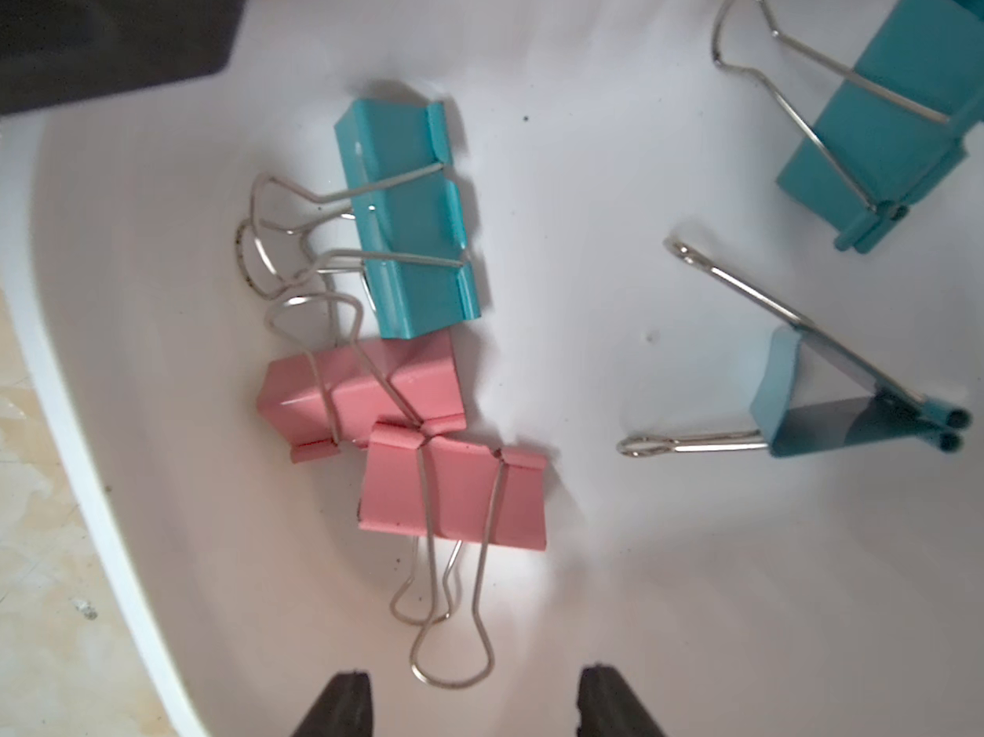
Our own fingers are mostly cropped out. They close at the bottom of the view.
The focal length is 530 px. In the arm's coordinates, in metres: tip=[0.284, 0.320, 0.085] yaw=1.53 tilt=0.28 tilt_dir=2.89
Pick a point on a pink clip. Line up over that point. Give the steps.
Pink clip: at (460, 464)
Where the gripper would land: (456, 540)
Error right in the picture ≈ 0.001 m
Error up in the picture ≈ 0.028 m
Picture right, in the arm's axes = (cos(yaw), sin(yaw)) = (cos(1.53), sin(1.53)) = (0.041, 0.999)
Picture up, in the arm's axes = (-sin(yaw), cos(yaw)) = (-0.999, 0.041)
Move = error right × picture right + error up × picture up = 0.001 × (0.041, 0.999) + 0.028 × (-0.999, 0.041) = (-0.028, 0.002) m
Goal = tip + move = (0.284, 0.320) + (-0.028, 0.002) = (0.256, 0.322) m
Length of the move = √((-0.028)² + 0.002²) = 0.028 m
Already lined up (within 0.02 m)? 0.028 ≥ 0.02, so no
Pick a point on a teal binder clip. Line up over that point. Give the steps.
Teal binder clip: at (952, 65)
Where the gripper would land: (456, 540)
Error right in the picture ≈ 0.093 m
Error up in the picture ≈ 0.111 m
Picture right, in the arm's axes = (cos(yaw), sin(yaw)) = (cos(1.53), sin(1.53)) = (0.041, 0.999)
Picture up, in the arm's axes = (-sin(yaw), cos(yaw)) = (-0.999, 0.041)
Move = error right × picture right + error up × picture up = 0.093 × (0.041, 0.999) + 0.111 × (-0.999, 0.041) = (-0.107, 0.097) m
Goal = tip + move = (0.284, 0.320) + (-0.107, 0.097) = (0.177, 0.417) m
Length of the move = √((-0.107)² + 0.097²) = 0.144 m
Already lined up (within 0.02 m)? 0.144 ≥ 0.02, so no
